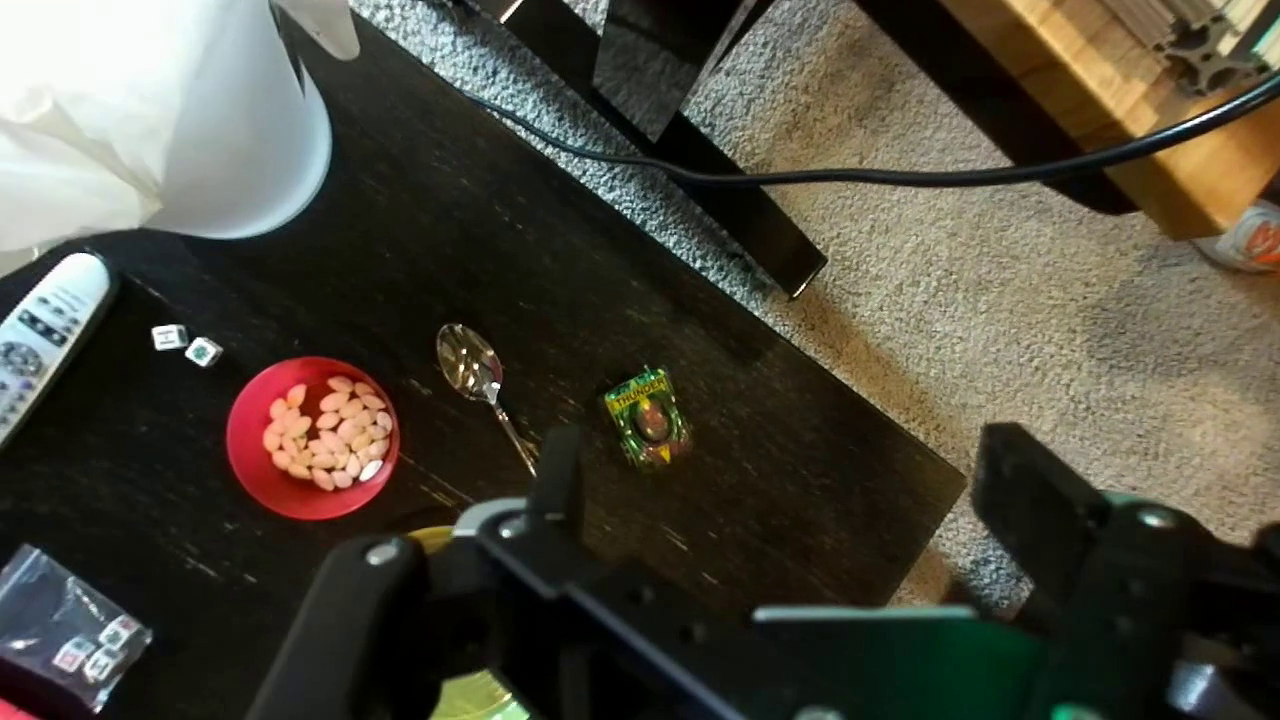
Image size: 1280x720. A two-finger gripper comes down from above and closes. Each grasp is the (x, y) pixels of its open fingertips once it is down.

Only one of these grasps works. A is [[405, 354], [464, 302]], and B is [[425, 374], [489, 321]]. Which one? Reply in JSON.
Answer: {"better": "B", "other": "slips"}

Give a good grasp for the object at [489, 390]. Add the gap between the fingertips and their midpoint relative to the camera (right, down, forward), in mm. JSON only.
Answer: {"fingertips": [[447, 396], [504, 342]], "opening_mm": 63, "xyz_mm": [-136, 4, 596]}

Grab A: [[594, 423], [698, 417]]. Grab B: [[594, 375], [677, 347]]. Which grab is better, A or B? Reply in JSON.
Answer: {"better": "A", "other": "slips"}

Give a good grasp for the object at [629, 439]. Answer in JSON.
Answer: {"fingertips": [[606, 437], [684, 399]]}

